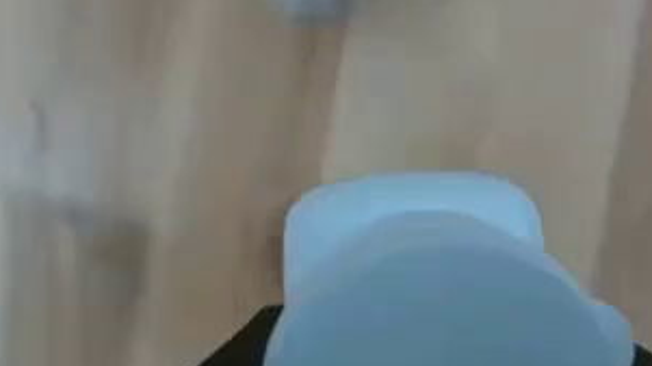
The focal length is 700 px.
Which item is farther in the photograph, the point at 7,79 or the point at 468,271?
the point at 7,79

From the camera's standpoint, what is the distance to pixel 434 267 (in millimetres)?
72

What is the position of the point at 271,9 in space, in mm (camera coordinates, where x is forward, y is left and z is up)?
(200, 15, 48)

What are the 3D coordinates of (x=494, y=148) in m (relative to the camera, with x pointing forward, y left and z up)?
(0.206, -0.050, 0.010)

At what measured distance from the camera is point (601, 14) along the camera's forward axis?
0.210 meters

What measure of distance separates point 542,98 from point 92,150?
0.130m

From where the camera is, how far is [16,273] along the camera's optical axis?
19.1 cm

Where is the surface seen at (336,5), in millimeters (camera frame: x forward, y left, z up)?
(199, -3, 50)

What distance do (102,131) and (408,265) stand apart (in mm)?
142

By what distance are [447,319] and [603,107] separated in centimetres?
16.0

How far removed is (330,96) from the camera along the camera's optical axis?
0.201 meters

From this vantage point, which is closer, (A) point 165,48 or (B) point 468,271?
(B) point 468,271

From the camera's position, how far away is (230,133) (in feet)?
0.649

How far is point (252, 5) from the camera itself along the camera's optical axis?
19.9 centimetres

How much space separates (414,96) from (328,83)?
25 millimetres

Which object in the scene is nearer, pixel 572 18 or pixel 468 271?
pixel 468 271

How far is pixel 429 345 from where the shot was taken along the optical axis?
0.233 ft

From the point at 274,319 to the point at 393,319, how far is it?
0.105 feet

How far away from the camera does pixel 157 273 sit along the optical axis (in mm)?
195

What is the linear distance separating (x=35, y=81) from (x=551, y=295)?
162mm

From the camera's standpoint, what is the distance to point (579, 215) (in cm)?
20.9
